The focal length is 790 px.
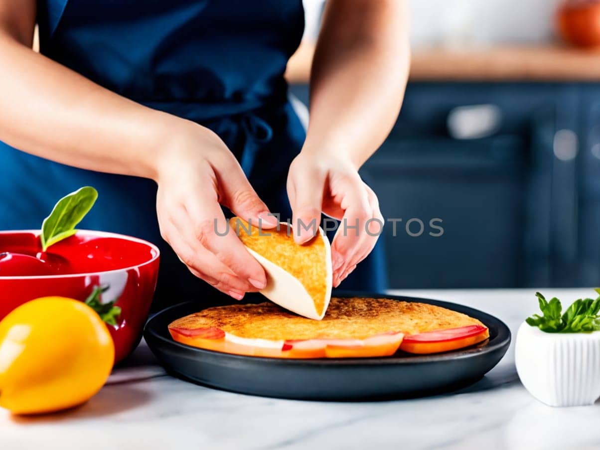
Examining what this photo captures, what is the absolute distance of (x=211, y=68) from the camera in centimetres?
114

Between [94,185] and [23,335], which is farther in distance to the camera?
[94,185]

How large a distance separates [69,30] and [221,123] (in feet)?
0.81

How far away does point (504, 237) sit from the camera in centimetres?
288

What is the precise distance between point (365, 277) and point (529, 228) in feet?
5.79

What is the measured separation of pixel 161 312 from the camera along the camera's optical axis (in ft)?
2.91

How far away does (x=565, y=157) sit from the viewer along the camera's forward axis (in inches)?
112

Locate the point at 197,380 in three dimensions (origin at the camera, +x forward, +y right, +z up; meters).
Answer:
(0.76, -0.10, -0.15)

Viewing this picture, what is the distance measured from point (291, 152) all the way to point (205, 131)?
35 centimetres

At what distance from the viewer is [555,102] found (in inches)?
111

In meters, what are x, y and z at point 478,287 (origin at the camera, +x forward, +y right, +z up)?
(2.92, 0.67, -0.23)

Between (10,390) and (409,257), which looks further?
(409,257)

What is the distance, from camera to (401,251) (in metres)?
2.91

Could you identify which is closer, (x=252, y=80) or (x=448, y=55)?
(x=252, y=80)

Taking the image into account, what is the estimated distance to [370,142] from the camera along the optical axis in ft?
3.46

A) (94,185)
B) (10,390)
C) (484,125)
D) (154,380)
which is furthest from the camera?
(484,125)

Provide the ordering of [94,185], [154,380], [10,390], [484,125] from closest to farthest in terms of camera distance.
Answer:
[10,390], [154,380], [94,185], [484,125]

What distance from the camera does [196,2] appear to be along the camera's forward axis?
1128 millimetres

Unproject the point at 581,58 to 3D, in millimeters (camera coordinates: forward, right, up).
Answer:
(2820, 1022, 605)

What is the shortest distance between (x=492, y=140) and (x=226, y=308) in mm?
2105

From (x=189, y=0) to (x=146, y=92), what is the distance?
145 millimetres

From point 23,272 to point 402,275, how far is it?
7.32 ft

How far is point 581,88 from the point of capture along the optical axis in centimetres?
281
